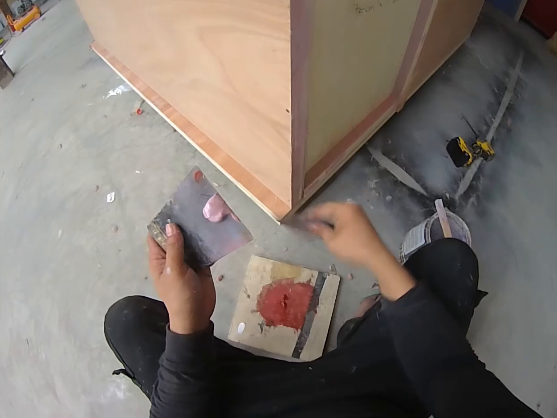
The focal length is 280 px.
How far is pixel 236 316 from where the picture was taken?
30.73 inches

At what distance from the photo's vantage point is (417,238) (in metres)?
0.704

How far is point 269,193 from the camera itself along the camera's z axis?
84.2cm

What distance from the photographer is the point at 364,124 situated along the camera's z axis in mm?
866

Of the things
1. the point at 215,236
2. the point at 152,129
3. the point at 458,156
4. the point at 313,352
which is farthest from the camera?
the point at 152,129

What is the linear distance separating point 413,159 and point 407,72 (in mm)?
354

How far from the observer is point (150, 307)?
399 mm

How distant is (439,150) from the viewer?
100.0 centimetres

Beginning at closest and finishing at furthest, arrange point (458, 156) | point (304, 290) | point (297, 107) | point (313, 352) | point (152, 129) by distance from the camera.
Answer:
point (297, 107) → point (313, 352) → point (304, 290) → point (458, 156) → point (152, 129)

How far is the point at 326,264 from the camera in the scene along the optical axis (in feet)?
2.764

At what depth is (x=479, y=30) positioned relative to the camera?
162.6 cm

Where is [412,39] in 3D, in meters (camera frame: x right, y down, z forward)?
(0.421, -0.534, 0.671)

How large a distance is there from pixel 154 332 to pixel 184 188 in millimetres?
239

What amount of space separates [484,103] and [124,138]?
1.832 m

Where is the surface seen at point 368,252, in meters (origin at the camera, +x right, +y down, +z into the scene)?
(0.122, 0.059, 0.360)

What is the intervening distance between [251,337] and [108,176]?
34.35 inches

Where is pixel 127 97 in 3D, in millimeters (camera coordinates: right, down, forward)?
(-785, -573, 1185)

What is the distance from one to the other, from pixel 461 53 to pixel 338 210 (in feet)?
5.680

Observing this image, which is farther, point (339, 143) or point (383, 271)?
point (339, 143)

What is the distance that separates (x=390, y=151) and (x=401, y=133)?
119 mm

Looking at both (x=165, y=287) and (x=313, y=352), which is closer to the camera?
(x=165, y=287)

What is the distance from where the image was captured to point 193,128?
0.941 m

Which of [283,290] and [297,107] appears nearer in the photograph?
[297,107]
